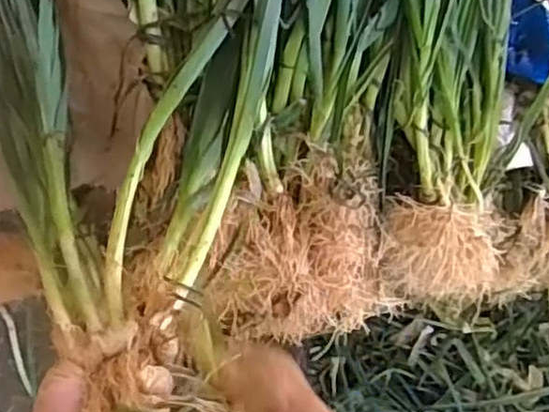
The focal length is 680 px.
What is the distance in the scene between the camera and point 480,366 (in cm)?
120.1

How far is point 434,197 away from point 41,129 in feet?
1.293

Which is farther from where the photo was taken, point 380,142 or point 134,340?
point 380,142

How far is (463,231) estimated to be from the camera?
725 millimetres

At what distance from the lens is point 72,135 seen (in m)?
0.725

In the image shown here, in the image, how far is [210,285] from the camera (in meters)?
0.687

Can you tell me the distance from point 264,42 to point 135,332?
0.299 m

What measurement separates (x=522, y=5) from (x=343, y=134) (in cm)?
25.5

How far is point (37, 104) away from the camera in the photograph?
64.4cm

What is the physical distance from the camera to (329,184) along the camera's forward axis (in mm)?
687

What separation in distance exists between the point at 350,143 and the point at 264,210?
0.390ft

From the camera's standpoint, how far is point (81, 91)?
724 mm

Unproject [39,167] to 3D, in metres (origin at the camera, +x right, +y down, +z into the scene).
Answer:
(-0.206, -0.035, 0.628)

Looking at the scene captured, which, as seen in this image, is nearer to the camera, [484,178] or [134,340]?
[134,340]

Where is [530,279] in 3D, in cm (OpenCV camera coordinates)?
(34.6, 9.8, 87.5)

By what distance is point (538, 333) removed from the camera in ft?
4.152

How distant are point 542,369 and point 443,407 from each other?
0.728 ft

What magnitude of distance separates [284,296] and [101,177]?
0.223 metres

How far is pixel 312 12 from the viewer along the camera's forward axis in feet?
2.267

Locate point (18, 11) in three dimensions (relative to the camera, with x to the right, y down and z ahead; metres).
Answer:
(-0.258, -0.199, 0.721)
